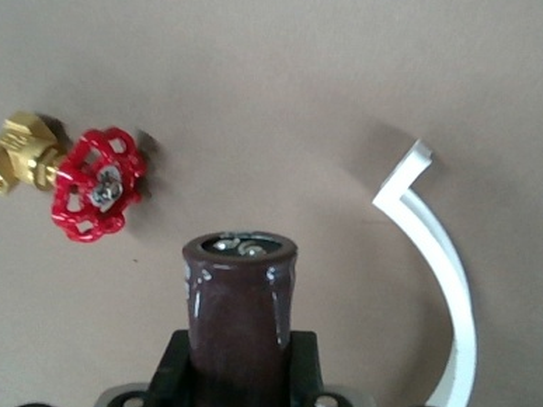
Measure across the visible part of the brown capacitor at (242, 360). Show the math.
Physical span ≈ 2.6 cm
Edges: (191, 360), (289, 360)
Span in pixels = 289 - 191 = 98 px
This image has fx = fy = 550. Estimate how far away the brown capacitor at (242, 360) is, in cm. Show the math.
Distance = focal length * physical span / span in pixels = 550 * 2.6 / 98 = 14.6 cm
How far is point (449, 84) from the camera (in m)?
0.215
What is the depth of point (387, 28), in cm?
21.6
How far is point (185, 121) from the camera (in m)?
0.247
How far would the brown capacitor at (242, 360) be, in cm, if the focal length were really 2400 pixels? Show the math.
Distance = focal length * physical span / span in pixels = 2400 * 2.6 / 98 = 63.7 cm
